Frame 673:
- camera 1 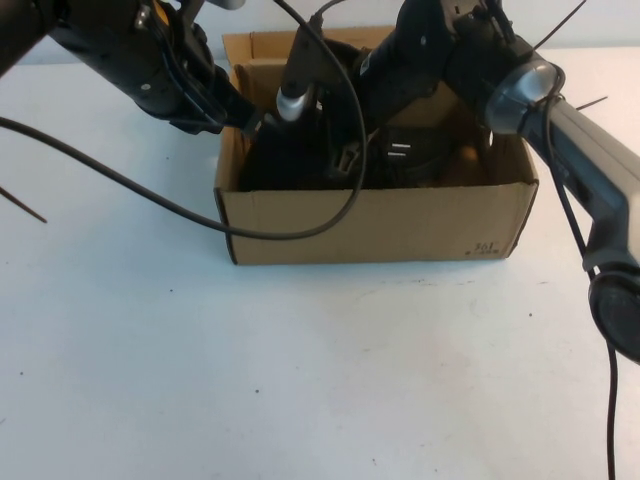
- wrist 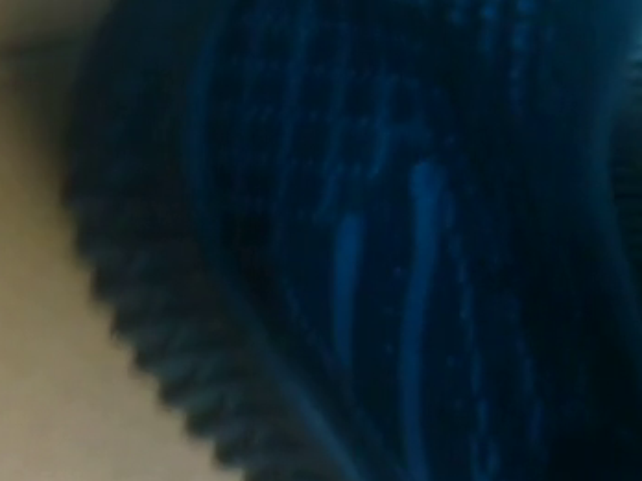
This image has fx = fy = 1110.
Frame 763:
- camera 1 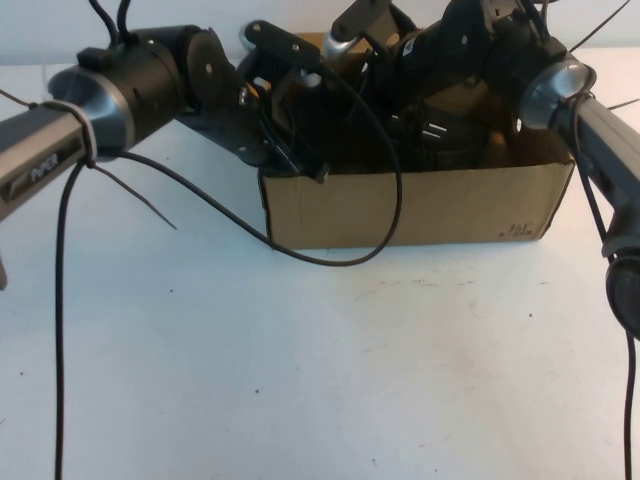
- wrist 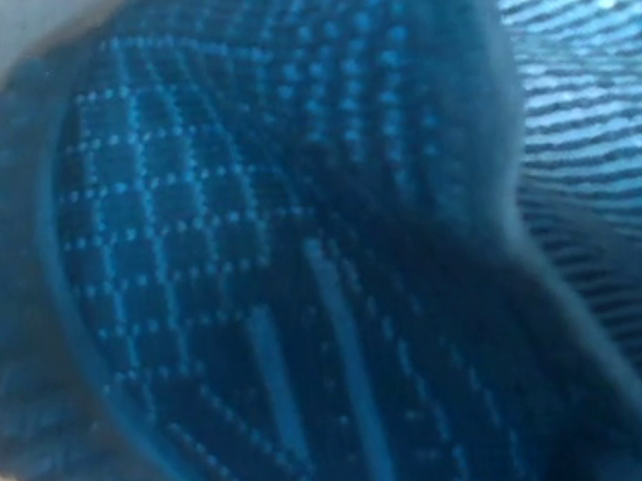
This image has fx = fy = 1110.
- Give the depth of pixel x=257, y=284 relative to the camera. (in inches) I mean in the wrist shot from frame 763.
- Roughly 6 inches from the viewpoint.
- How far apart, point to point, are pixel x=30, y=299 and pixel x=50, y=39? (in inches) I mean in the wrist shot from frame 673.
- About 2 inches, straight-line.
